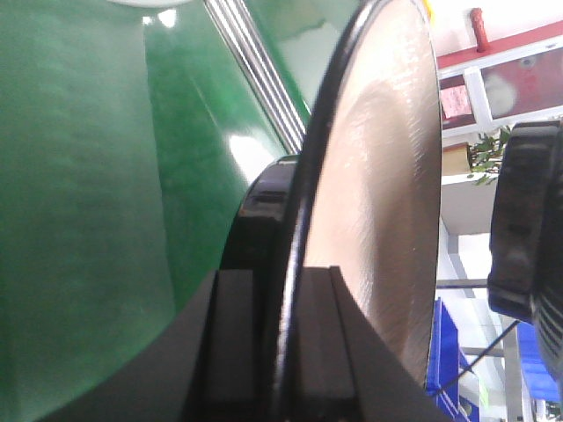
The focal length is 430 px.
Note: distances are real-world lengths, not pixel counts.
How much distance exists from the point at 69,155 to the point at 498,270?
12.59 inches

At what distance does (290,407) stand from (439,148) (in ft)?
0.715

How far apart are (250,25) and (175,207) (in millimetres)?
354

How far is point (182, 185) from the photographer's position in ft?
1.476

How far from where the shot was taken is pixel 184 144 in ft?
1.548

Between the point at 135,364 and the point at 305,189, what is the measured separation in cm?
4.6

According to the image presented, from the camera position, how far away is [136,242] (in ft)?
1.275

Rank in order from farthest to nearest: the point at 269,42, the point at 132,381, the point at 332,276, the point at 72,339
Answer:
the point at 269,42 > the point at 72,339 > the point at 332,276 > the point at 132,381

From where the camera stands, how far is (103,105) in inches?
15.88

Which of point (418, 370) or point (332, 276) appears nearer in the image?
point (332, 276)

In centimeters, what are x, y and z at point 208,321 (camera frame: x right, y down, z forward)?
(-1.2, 2.6, 8.7)

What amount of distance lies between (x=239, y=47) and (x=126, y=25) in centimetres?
20.6

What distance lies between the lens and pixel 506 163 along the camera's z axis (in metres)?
0.204

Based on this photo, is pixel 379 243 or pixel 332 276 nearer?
pixel 332 276

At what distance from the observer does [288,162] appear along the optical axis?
0.149 meters

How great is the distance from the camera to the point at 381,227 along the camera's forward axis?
0.248 meters

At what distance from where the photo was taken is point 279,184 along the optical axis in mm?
137

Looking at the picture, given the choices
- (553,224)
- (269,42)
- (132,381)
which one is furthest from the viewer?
(269,42)

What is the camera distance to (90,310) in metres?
0.334

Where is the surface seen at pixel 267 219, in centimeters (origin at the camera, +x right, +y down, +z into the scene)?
(-0.1, 0.8, 12.2)

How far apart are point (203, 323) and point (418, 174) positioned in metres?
0.202

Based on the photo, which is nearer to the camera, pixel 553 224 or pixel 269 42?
pixel 553 224

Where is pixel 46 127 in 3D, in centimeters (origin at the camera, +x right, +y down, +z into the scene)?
(-17.9, -5.1, 34.8)
